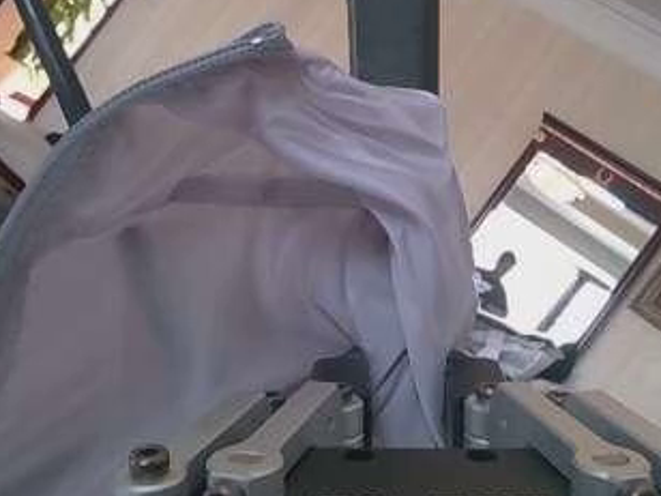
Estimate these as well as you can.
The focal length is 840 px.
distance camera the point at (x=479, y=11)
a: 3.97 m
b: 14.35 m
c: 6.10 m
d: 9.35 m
a

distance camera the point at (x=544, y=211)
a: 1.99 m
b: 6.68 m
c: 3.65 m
c

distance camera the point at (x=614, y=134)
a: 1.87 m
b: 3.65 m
b

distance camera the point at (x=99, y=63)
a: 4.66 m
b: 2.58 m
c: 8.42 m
a

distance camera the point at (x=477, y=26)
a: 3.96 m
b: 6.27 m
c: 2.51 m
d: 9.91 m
a

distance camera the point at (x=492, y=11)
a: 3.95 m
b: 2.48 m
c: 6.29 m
a

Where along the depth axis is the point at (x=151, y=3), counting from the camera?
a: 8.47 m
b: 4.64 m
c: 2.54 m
b

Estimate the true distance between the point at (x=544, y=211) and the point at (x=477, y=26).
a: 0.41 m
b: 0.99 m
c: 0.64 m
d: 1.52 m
b

